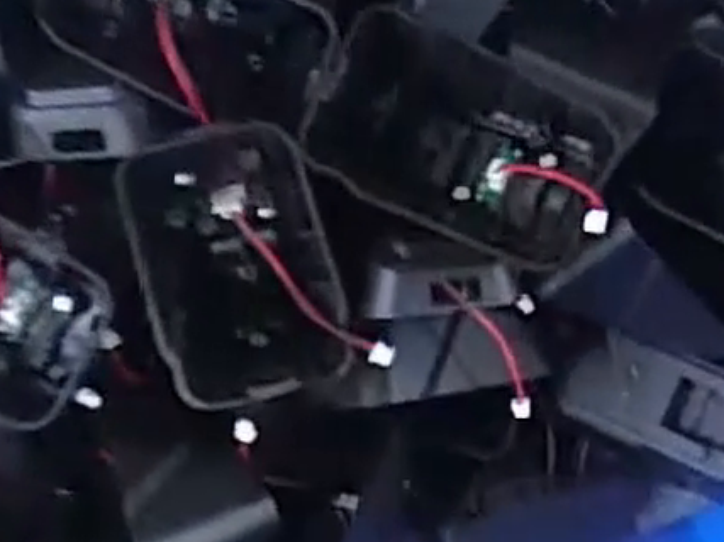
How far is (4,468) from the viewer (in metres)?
0.33

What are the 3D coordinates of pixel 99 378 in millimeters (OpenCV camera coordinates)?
(-68, 28, 307)

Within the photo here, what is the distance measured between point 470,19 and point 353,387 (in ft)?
0.33

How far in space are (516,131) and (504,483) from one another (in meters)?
0.14

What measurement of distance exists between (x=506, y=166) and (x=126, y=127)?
0.10 metres

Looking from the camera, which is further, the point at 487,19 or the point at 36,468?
the point at 36,468

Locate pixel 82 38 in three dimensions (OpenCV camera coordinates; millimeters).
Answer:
(-69, -58, 291)

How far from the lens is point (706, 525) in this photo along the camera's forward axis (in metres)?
0.35

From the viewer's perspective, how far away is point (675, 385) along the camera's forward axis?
34.1 centimetres

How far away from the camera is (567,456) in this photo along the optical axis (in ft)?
1.22

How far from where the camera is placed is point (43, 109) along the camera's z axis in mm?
294

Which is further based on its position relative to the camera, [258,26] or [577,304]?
[577,304]

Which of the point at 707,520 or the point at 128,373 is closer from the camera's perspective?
the point at 128,373

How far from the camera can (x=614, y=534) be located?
372 mm

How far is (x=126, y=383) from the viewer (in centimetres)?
30.9

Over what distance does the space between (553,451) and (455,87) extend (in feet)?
0.45

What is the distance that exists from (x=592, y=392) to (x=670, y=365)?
0.03m

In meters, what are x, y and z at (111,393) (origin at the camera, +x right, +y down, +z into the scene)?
(-0.065, 0.032, 0.309)

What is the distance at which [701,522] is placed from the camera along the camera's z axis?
0.36m

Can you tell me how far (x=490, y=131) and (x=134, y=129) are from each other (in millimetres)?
89

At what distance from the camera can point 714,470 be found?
0.33 m
